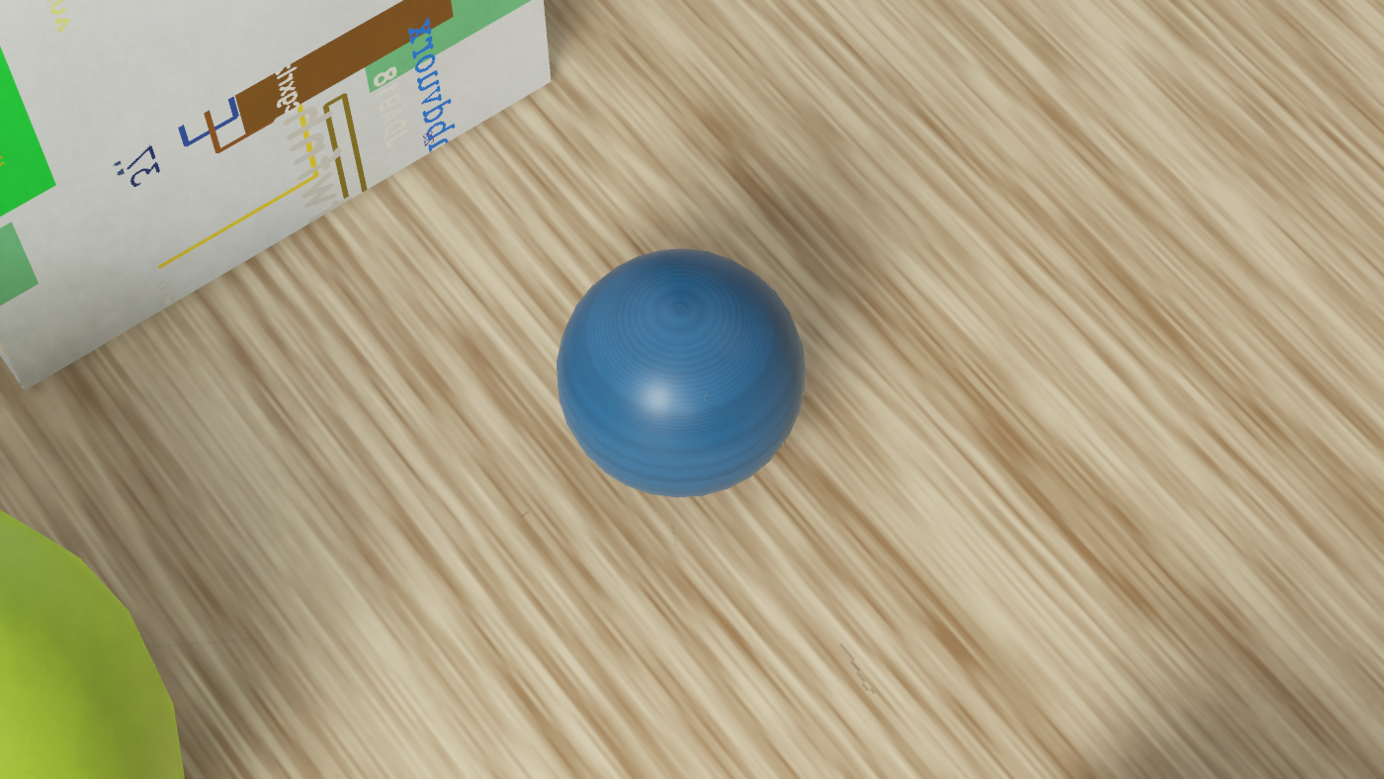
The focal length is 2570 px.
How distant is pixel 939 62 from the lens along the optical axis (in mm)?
393

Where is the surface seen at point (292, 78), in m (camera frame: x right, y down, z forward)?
(-0.054, -0.042, 0.349)

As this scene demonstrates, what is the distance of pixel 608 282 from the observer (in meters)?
0.34

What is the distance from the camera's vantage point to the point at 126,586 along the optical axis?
35.1 centimetres

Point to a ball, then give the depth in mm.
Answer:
(680,373), 330 mm

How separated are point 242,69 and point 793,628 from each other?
105mm

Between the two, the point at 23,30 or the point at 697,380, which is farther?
the point at 697,380

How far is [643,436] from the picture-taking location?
33.3cm

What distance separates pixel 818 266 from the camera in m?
0.38

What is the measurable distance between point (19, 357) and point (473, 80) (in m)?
0.08

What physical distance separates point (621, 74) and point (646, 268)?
0.204 feet

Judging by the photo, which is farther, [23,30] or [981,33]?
[981,33]

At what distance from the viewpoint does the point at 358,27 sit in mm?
350

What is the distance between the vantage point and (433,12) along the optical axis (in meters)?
0.36

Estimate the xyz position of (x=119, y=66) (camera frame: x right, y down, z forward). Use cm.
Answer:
(-7.2, -4.1, 32.5)

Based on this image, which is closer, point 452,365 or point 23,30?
point 23,30

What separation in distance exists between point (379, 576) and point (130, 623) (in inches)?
2.05

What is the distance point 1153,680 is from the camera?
0.34 metres
